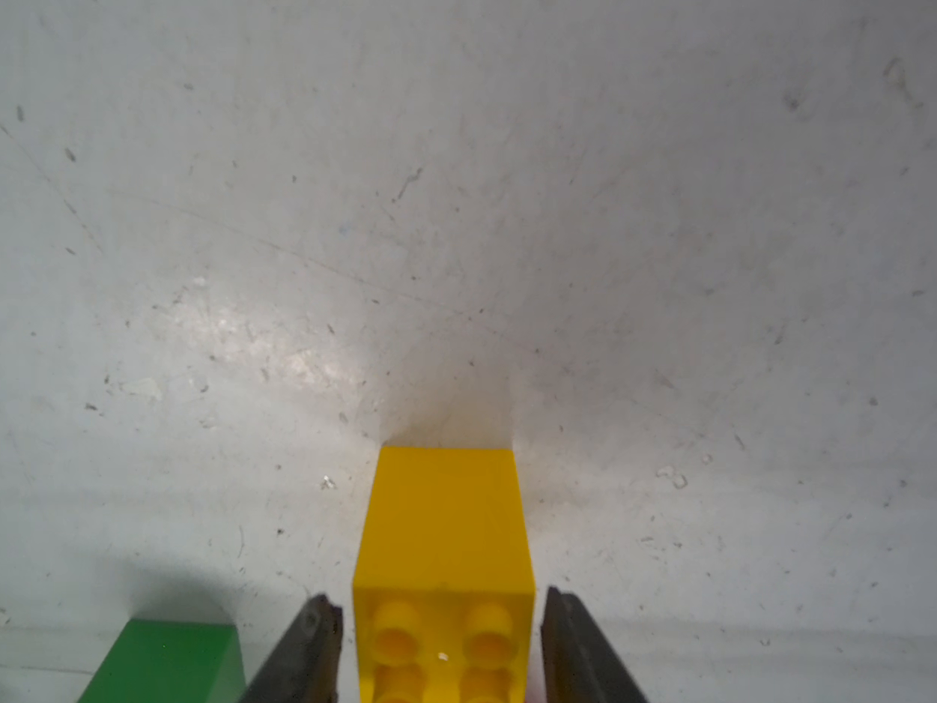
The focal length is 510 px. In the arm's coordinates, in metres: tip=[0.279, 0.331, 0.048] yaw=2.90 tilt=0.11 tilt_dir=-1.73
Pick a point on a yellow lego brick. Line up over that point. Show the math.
Yellow lego brick: at (444, 590)
Where the gripper would land: (447, 624)
Error right in the image ≈ -0.001 m
Error up in the image ≈ 0.011 m
Image right, in the arm's axes = (cos(yaw), sin(yaw)) = (cos(2.90), sin(2.90)) = (-0.971, 0.239)
Image up, in the arm's axes = (-sin(yaw), cos(yaw)) = (-0.239, -0.971)
Move = error right × image right + error up × image up = -0.001 × (-0.971, 0.239) + 0.011 × (-0.239, -0.971) = (-0.002, -0.011) m
New position = tip + move = (0.279, 0.331) + (-0.002, -0.011) = (0.277, 0.320) m
Distance to move = √((-0.002)² + (-0.011)²) = 0.011 m
Lined up already (within 0.02 m)? 0.011 < 0.02, so yes
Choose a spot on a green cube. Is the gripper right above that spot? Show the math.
Green cube: at (165, 689)
Where the gripper would land: (447, 624)
Error right in the image ≈ -0.075 m
Error up in the image ≈ -0.048 m
Image right, in the arm's axes = (cos(yaw), sin(yaw)) = (cos(2.90), sin(2.90)) = (-0.971, 0.239)
Image up, in the arm's axes = (-sin(yaw), cos(yaw)) = (-0.239, -0.971)
Move = error right × image right + error up × image up = -0.075 × (-0.971, 0.239) + (-0.048) × (-0.239, -0.971) = (0.084, 0.029) m
New position = tip + move = (0.279, 0.331) + (0.084, 0.029) = (0.363, 0.360) m
Distance to move = √(0.084² + 0.029²) = 0.089 m
Lined up (within 0.02 m)? 0.089 ≥ 0.02, so no
